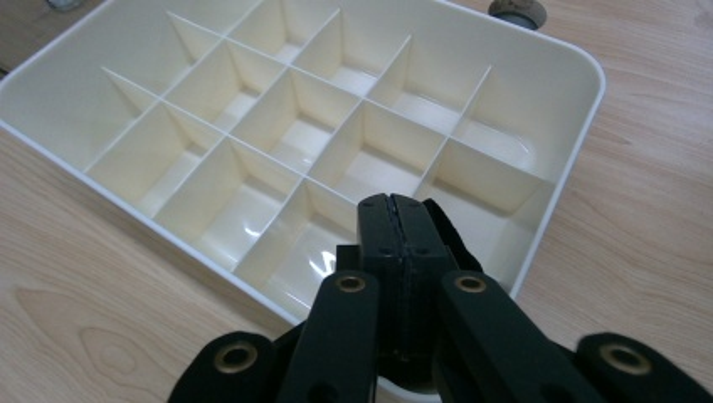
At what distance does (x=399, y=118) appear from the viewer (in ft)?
0.72

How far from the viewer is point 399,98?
0.920 feet

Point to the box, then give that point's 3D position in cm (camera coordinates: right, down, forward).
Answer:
(555, 177), at (9.7, -1.2, 17.6)

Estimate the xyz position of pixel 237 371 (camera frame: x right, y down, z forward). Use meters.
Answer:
(-0.018, 0.026, 0.055)

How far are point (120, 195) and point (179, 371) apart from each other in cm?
11.9

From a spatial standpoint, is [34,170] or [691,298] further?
[34,170]

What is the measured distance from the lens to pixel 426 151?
23.2 centimetres

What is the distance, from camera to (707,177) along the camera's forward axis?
0.24 m

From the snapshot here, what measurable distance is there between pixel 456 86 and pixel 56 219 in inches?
11.67

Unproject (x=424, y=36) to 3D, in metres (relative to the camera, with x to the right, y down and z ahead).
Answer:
(0.046, -0.110, 0.239)

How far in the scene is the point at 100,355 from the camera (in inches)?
8.39

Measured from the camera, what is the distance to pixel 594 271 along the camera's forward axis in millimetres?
220

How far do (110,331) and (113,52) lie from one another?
0.601ft

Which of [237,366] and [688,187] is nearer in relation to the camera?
[237,366]

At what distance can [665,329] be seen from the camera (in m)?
0.20

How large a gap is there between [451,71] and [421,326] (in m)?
0.21

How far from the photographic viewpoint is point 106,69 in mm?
244

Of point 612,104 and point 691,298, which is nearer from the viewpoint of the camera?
point 691,298
